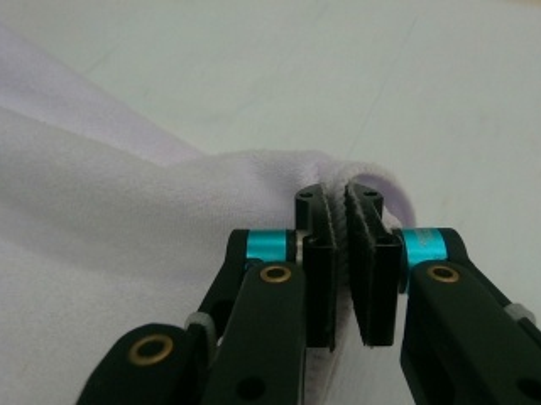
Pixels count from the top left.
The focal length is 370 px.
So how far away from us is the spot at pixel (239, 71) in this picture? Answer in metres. It's roughly 0.260 metres from the lens.
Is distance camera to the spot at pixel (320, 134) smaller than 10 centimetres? no
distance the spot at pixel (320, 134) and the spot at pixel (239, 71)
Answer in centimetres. Around 8.6 centimetres, point to point.
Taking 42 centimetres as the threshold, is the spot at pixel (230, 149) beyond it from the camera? no
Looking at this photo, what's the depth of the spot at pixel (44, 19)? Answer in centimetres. Close to 34.9 centimetres.
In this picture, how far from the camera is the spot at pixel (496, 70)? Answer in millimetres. Around 231 millimetres.
